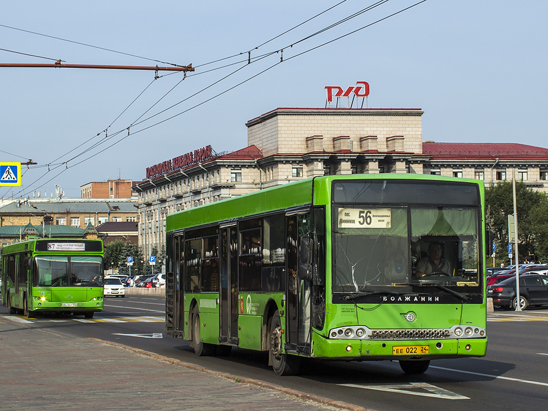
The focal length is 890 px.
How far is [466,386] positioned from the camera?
11826mm

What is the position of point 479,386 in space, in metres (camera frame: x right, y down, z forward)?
(2.73, 2.40, 11.75)

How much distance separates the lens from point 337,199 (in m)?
11.6

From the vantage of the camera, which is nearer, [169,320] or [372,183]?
[372,183]

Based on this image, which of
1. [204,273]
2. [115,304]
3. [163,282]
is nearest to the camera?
[204,273]

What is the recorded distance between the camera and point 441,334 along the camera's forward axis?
11.7 m

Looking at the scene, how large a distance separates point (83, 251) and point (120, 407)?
22414 mm

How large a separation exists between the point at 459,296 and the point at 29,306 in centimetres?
2326

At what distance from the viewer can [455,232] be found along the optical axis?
11851 millimetres

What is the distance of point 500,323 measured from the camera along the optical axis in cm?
2646

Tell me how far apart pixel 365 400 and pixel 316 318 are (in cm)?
149

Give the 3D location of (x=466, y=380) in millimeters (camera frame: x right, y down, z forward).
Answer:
(2698, 2462, 12458)

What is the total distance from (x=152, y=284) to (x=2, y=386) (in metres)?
59.7

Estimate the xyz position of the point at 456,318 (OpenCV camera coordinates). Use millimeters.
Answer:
(2413, 1501, 11742)

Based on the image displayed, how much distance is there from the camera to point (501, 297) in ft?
113

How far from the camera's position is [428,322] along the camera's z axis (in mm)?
11613

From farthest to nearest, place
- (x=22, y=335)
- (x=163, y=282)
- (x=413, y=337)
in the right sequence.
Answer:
(x=163, y=282) → (x=22, y=335) → (x=413, y=337)

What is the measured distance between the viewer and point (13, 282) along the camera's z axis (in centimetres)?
3554

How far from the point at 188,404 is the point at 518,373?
592cm

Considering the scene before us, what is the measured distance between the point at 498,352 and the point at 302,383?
6.30 meters

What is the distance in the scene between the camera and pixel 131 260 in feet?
256

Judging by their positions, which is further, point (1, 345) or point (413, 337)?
point (1, 345)

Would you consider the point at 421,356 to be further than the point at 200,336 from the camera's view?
No
